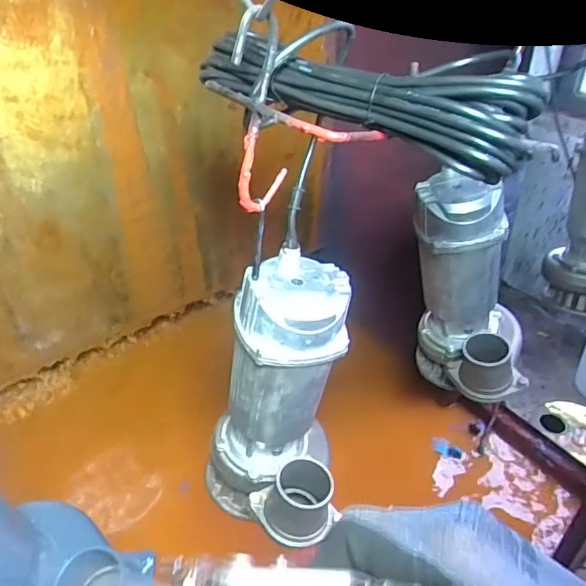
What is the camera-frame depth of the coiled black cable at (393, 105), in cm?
46.5
